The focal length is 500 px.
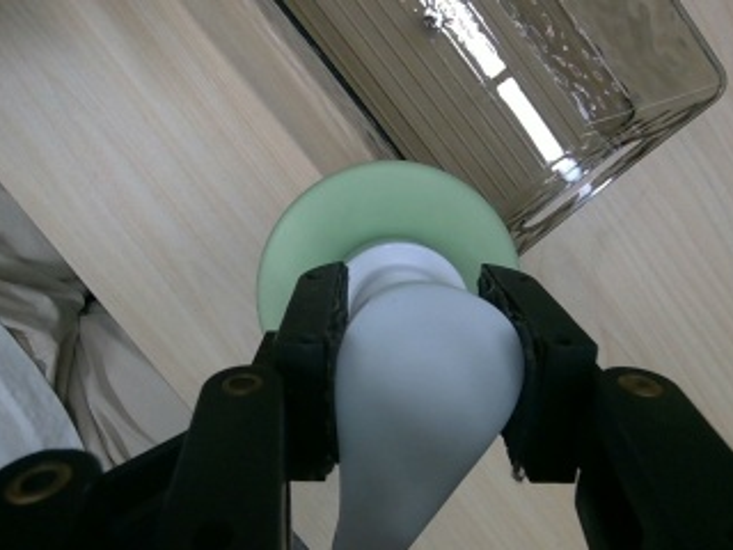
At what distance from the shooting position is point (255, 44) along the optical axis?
1.008ft

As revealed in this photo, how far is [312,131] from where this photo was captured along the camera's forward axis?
31.5 cm

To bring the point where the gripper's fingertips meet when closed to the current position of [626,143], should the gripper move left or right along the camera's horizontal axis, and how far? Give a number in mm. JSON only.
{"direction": "right", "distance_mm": 140}

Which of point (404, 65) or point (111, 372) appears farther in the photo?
point (111, 372)

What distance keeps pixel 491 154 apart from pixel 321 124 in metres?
0.111

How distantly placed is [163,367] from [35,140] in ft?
0.539

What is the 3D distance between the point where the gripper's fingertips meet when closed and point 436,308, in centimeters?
2.4

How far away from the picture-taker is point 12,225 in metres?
0.360

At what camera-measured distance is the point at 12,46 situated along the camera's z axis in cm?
30.3

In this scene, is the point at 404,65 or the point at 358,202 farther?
the point at 404,65

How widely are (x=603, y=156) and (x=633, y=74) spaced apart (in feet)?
0.184

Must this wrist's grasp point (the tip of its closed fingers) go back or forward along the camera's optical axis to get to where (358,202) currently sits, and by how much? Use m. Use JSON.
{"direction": "forward", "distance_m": 0.052}

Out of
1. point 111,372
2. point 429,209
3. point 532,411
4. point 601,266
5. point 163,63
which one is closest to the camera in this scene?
point 532,411

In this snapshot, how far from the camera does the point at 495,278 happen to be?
11.8 cm

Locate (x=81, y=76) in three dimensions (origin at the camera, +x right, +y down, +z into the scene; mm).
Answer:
(-176, -122, 307)

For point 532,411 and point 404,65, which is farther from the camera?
point 404,65

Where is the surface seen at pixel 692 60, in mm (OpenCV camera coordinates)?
(165, -109, 249)

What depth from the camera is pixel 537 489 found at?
0.354 meters

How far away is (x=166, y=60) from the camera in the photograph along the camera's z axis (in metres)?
0.307

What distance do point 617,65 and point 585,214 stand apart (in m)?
0.093

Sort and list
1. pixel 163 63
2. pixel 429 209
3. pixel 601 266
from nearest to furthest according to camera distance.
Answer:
pixel 429 209 → pixel 163 63 → pixel 601 266

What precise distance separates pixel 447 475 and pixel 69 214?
318 mm

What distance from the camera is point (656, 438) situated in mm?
62

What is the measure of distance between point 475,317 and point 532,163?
0.265 meters

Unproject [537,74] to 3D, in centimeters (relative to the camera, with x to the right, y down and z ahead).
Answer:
(10.9, -12.8, 31.5)

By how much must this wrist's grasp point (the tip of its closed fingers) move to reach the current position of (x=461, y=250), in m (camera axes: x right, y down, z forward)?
(0.022, -0.014, 0.054)

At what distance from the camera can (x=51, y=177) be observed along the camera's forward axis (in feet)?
1.032
